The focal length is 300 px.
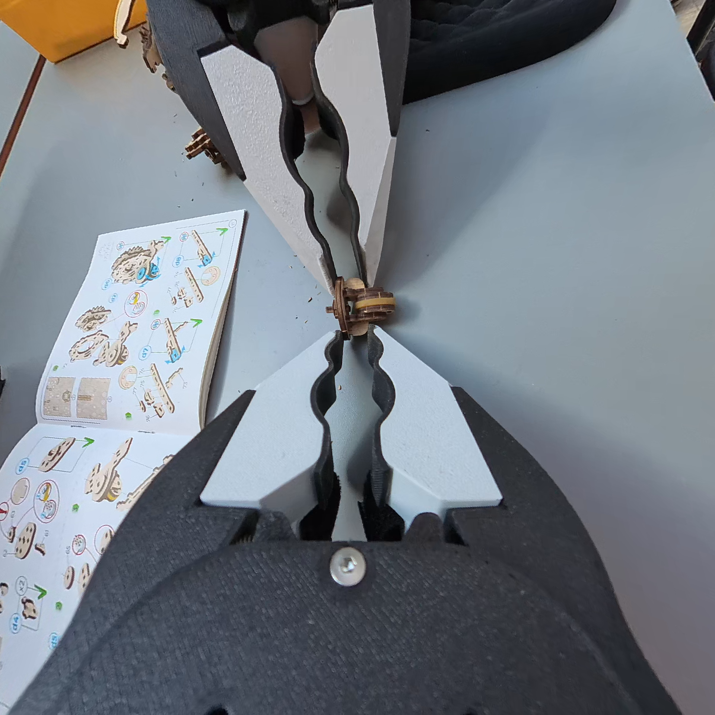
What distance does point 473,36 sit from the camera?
16.8 centimetres

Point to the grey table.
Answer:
(561, 309)

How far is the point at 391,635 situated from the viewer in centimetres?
4.3

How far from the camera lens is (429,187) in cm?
17.3

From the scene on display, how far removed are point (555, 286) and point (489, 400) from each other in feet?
0.20

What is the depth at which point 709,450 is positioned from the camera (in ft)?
0.36

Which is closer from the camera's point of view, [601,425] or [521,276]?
[601,425]

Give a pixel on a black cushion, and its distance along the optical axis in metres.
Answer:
[503,46], 0.168 metres

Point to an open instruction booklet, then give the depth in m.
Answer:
[135, 329], 0.203 m

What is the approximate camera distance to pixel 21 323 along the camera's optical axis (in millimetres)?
248

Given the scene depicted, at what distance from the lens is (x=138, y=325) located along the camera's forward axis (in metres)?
0.20

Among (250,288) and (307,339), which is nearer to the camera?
(307,339)

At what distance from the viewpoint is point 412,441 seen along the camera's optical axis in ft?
0.25

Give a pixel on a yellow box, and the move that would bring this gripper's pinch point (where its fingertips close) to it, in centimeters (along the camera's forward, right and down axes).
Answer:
(69, 27), offset (17.9, -31.7, -35.0)

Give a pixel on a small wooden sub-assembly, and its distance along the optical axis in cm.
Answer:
[359,305], 14.6 cm

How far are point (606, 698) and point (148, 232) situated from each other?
30.8cm

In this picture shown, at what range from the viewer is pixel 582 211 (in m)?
0.14

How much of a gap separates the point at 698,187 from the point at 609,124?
0.05m

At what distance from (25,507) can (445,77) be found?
359 millimetres

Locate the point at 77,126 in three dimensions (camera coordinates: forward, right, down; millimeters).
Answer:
(311, -291, -240)

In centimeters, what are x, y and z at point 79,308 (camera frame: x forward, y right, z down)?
(22.8, -21.2, -3.7)

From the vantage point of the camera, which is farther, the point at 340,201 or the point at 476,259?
the point at 340,201
